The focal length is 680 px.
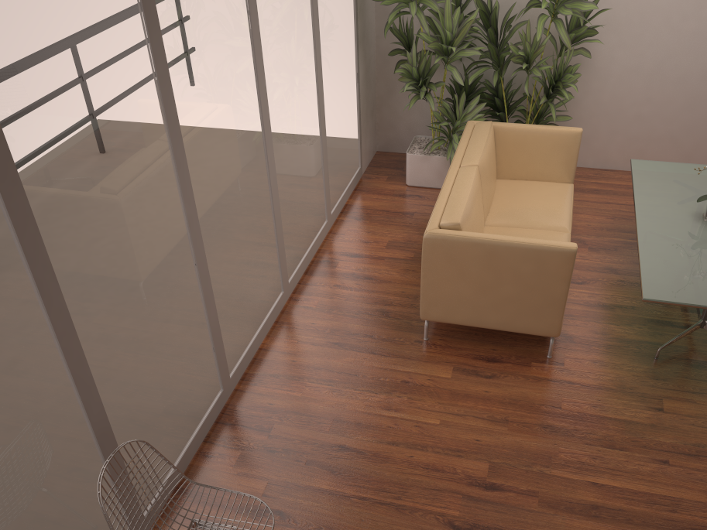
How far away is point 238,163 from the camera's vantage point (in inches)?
150

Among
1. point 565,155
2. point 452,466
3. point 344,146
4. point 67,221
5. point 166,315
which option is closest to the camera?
point 67,221

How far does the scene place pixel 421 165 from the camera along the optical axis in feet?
20.2

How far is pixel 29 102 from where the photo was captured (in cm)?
225

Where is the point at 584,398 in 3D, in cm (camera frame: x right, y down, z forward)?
(134, 77, 392)

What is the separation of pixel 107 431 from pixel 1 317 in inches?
32.0

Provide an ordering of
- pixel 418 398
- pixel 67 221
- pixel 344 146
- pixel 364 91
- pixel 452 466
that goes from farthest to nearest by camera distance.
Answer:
pixel 364 91 > pixel 344 146 > pixel 418 398 > pixel 452 466 > pixel 67 221

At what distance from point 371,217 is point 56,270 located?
3635 millimetres

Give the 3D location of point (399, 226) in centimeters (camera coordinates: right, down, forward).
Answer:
(38, -31, 569)

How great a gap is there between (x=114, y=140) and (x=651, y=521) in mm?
2961

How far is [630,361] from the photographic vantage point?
13.7ft

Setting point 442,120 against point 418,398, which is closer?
point 418,398

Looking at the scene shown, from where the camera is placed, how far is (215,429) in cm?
382

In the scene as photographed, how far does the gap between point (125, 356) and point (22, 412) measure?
617 millimetres

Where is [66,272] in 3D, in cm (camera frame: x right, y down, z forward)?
(-104, 3, 249)

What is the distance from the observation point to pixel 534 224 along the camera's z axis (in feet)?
15.8

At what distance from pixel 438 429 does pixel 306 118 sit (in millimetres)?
2333

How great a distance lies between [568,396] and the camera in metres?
3.94

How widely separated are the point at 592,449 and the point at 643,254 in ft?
4.20

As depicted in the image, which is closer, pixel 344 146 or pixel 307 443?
pixel 307 443

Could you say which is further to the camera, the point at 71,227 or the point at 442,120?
the point at 442,120

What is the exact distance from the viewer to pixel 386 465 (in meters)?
3.55

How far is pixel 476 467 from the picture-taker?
3.51m
